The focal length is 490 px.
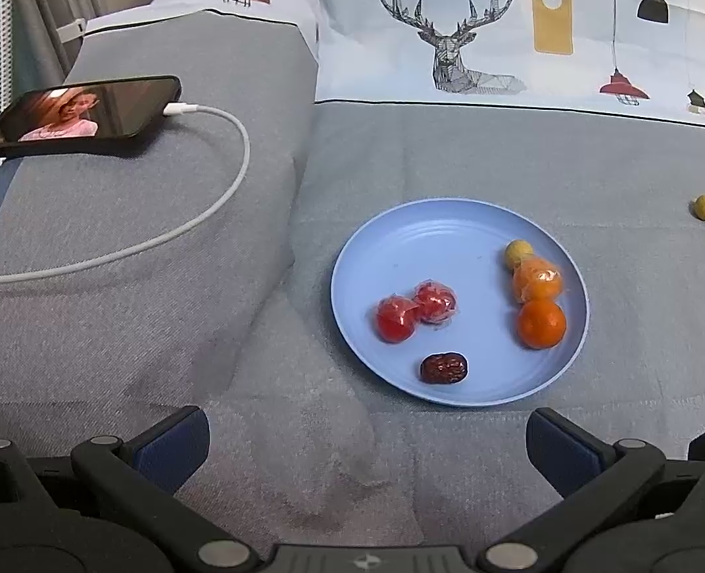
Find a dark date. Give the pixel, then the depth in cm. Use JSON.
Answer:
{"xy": [442, 369], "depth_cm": 32.8}

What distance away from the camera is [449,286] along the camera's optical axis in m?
0.390

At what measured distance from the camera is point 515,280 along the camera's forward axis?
37.2 centimetres

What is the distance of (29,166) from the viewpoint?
0.270 metres

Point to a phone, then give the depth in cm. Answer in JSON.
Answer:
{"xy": [80, 116], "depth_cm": 29.0}

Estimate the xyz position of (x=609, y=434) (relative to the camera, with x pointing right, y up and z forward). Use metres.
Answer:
(0.183, -0.106, 0.304)

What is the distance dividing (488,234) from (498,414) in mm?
166

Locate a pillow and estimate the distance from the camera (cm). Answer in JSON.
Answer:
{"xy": [123, 222], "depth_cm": 25.6}

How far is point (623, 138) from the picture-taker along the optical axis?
52.0cm

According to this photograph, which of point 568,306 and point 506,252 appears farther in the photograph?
point 506,252

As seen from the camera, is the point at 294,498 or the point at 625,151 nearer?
the point at 294,498

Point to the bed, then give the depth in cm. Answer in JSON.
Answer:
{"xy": [647, 315], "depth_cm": 36.3}

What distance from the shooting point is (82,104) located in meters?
0.299

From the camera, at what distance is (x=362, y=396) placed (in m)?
0.333

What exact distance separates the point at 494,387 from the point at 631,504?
27.0cm

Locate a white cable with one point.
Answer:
(227, 195)

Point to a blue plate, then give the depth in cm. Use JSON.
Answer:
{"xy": [385, 254], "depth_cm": 40.9}

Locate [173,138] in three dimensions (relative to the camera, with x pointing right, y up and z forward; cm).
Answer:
(-12.1, 9.9, 30.3)

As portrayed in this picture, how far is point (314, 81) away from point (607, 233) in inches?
13.52

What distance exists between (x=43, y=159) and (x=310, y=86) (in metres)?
0.287

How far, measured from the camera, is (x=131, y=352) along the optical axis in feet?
0.717

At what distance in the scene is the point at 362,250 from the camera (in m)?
0.403
